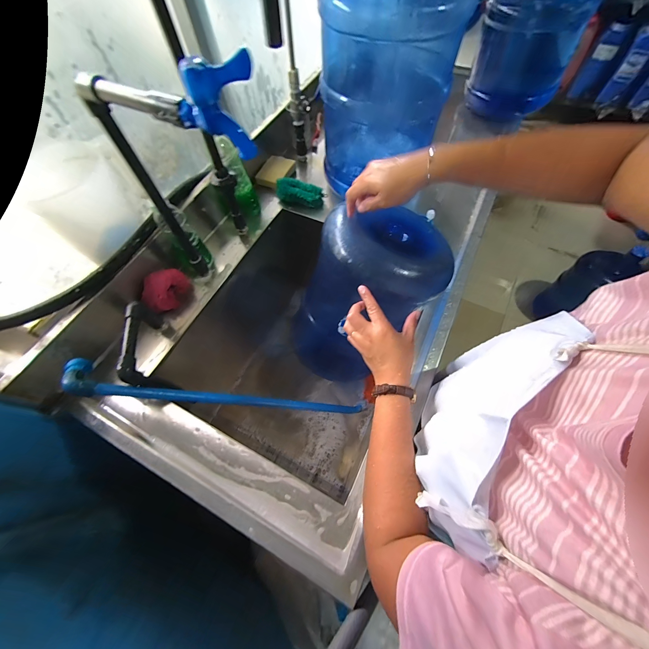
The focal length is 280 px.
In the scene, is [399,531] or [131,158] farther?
[131,158]

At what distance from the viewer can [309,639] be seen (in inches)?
21.55

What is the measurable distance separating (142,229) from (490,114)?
100.6 centimetres

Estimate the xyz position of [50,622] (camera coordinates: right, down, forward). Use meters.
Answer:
(-0.353, 0.383, 0.362)

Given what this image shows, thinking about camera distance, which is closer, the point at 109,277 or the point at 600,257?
the point at 109,277

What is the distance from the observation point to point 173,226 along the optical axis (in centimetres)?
50.7

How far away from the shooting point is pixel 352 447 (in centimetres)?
77.0

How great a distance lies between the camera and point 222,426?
78.3 centimetres

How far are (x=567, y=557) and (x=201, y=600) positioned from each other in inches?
25.51

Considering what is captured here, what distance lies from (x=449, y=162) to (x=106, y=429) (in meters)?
0.677

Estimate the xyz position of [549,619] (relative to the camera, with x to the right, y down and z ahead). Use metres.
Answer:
(0.110, 0.144, 0.138)

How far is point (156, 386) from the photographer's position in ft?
1.657

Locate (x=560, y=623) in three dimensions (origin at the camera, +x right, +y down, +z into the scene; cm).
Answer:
(11.4, 14.4, 13.6)

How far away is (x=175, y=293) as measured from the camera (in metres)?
0.594

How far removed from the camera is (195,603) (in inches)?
20.00

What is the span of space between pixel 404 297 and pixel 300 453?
1.736 ft

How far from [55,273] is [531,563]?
2.669ft

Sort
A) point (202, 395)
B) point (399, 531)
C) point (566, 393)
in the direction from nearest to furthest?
point (566, 393), point (399, 531), point (202, 395)

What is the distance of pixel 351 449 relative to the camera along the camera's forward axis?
770 mm

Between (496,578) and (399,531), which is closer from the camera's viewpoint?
(496,578)

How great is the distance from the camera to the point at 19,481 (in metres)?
0.550

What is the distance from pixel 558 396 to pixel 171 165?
84.1 centimetres

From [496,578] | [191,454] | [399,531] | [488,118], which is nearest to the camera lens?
[496,578]
